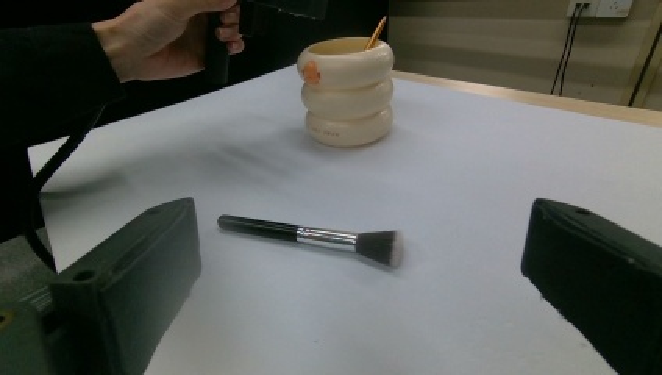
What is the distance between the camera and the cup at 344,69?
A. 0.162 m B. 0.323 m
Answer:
B. 0.323 m
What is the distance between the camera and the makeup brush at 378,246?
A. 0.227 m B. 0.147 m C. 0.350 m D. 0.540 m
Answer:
A. 0.227 m
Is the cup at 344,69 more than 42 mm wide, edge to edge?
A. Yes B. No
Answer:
A. Yes
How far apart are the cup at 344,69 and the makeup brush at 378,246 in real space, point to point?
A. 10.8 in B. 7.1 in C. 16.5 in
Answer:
B. 7.1 in
